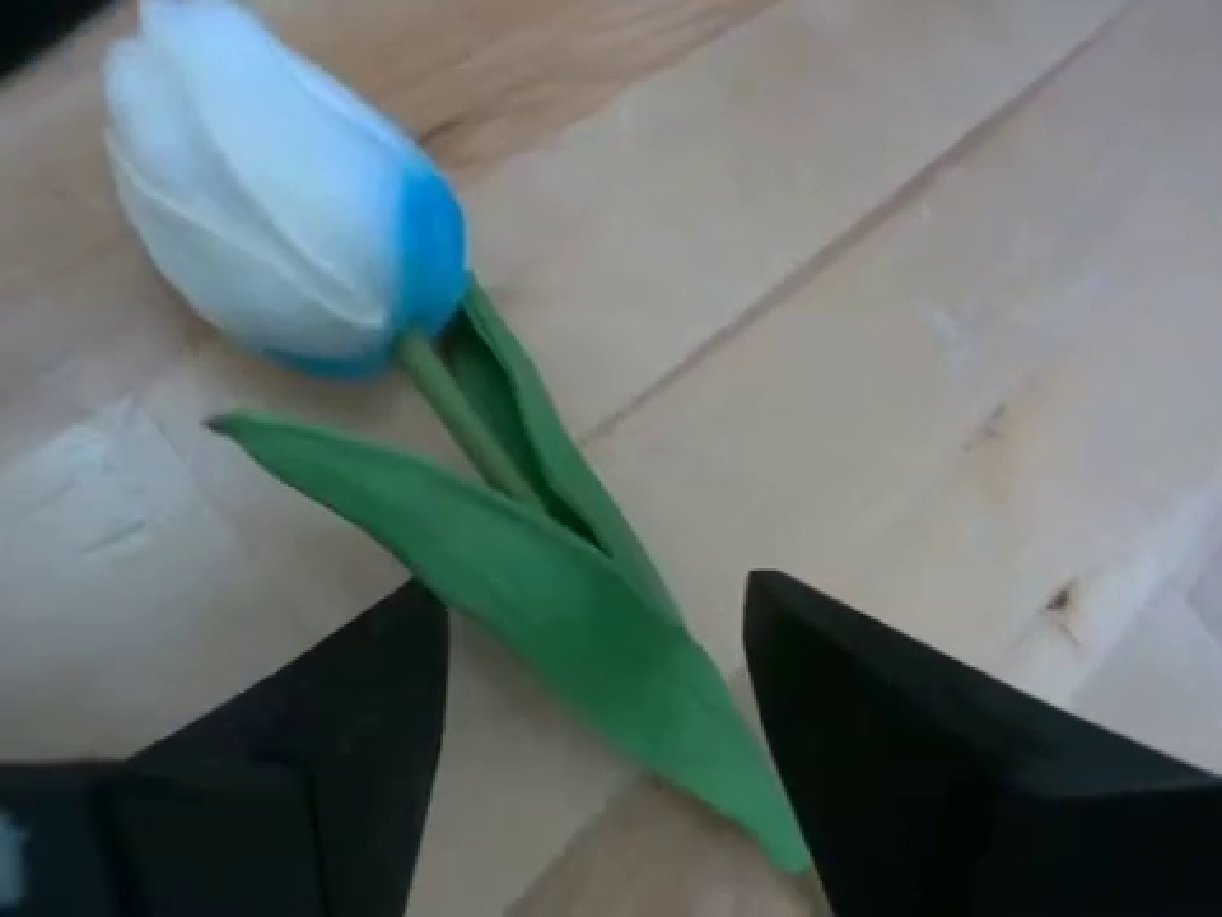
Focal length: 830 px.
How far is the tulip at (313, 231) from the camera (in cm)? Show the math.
Actual size ~ 4.8 cm
Edge pixels: (104, 68), (437, 329)
Size in pixels = sqrt((437 - 104)**2 + (329 - 68)**2) = 423 px
Distance from the camera = focal length * actual size / size in pixels = 830 * 4.8 / 423 = 9.4 cm
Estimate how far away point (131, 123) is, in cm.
9.0
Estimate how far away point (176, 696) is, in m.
0.105
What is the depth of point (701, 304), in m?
0.141
